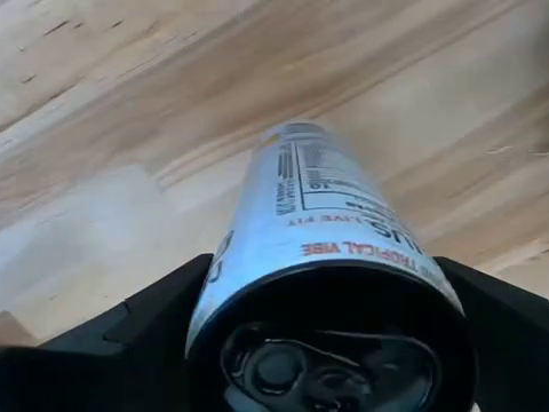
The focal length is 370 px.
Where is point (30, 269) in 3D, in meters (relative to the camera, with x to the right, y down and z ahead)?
(-0.153, 0.040, 0.241)

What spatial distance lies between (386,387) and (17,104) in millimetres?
225

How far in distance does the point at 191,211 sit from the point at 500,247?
0.628 ft

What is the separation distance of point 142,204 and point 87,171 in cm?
3.5

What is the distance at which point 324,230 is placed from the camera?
0.242 ft

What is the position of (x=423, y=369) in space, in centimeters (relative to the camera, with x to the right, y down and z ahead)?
(2.8, 3.1, 6.8)

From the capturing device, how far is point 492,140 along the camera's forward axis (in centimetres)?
20.2

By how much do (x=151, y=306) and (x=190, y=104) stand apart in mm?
147

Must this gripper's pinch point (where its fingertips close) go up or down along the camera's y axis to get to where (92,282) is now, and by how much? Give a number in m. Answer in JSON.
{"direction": "down", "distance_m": 0.030}

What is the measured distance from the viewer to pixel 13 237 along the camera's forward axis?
0.233 m

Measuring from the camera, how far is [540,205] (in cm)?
21.4

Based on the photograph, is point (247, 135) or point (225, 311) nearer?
point (225, 311)

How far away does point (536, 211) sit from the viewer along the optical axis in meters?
0.215

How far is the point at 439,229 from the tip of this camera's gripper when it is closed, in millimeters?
141

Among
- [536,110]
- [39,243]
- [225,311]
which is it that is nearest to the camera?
[225,311]

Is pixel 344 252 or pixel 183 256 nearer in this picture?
pixel 344 252

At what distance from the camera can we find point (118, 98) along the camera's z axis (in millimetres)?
200

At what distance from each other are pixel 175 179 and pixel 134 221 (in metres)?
0.038

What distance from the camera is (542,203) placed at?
8.41 inches

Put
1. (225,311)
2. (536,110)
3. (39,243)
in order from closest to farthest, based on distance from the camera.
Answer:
(225,311) < (536,110) < (39,243)

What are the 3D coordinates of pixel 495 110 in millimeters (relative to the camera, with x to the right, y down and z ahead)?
(122, -53, 196)

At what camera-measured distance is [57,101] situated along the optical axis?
0.202m

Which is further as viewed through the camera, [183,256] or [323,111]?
[183,256]

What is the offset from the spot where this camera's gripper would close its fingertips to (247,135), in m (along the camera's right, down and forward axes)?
(-0.032, -0.057, 0.097)

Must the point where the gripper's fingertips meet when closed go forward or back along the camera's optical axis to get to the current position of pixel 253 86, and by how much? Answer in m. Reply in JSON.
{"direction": "forward", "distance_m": 0.087}

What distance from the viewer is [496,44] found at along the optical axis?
0.184 meters

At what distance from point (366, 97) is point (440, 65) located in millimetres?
42
